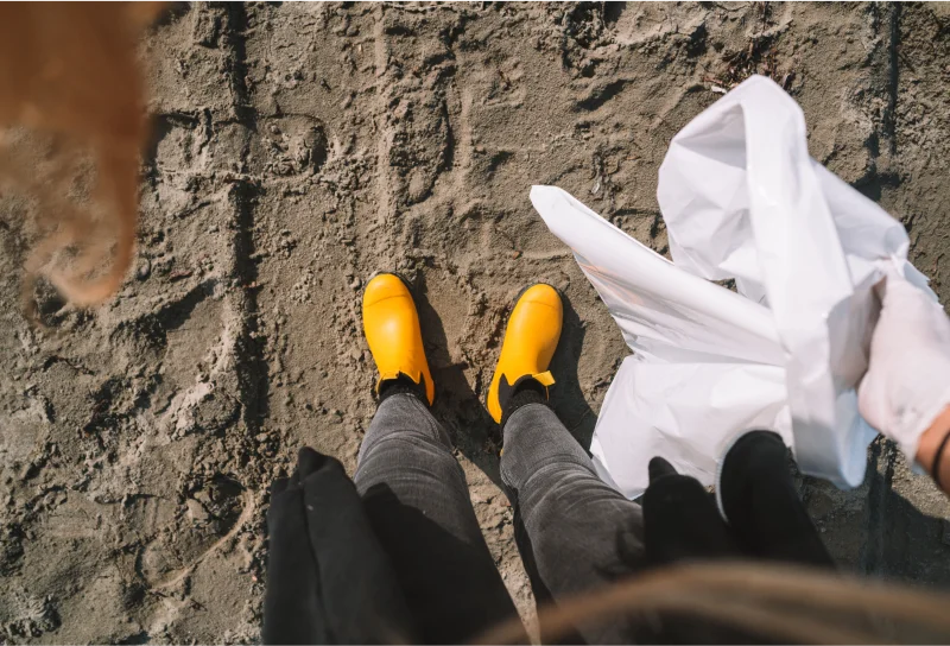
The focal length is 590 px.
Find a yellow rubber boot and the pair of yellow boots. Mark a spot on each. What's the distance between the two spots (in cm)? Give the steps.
Yellow rubber boot: at (527, 344), depth ≈ 107.5 cm
Pair of yellow boots: at (409, 337), depth ≈ 107.4 cm
Difference in the image plane ≈ 21.5 cm
Depth difference = 107.5 - 107.4 = 0.1 cm
Straight-line distance = √(difference in the image plane² + depth difference²) = √(21.5² + 0.1²) = 21.5 cm
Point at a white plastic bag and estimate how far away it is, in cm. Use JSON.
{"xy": [752, 329], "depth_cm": 73.8}
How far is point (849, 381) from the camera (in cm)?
71.3
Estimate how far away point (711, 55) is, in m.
1.054
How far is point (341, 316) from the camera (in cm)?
110.6
